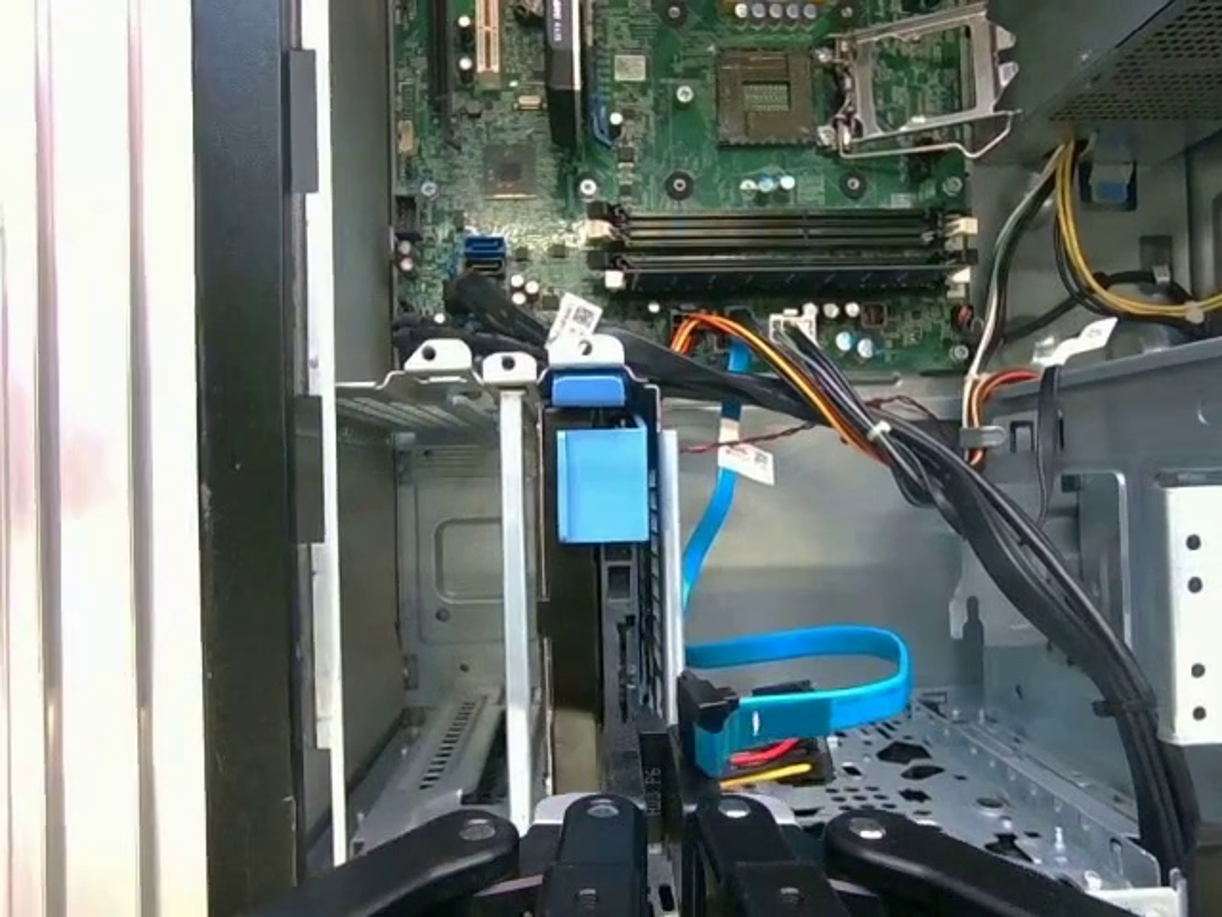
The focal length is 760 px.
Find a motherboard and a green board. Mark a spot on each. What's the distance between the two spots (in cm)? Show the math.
Motherboard: pixel (638, 157), depth ~ 31.9 cm
Green board: pixel (655, 65), depth ~ 32.1 cm
Offset across the image ~ 4.1 cm
Depth offset = 32.1 - 31.9 = 0.2 cm
Straight-line distance = sqrt(offset across the image**2 + depth offset**2) = sqrt(4.1**2 + 0.2**2) = 4.1 cm
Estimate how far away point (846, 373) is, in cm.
32.3
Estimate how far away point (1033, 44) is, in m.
0.286
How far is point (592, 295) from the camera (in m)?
0.316
